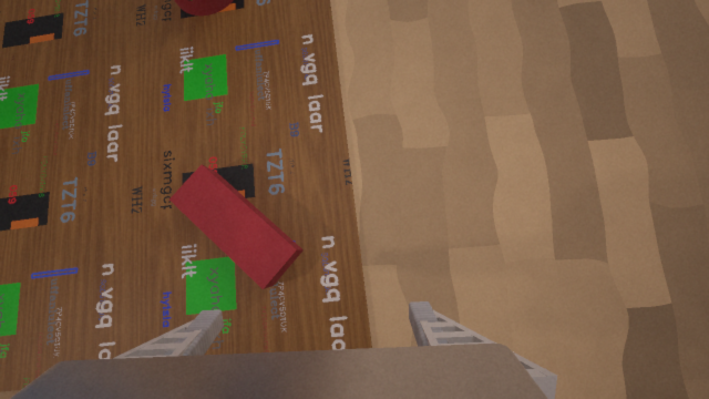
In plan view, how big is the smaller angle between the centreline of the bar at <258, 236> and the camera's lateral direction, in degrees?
40
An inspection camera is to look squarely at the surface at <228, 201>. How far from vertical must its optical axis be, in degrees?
0
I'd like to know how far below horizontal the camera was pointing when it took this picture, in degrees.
79
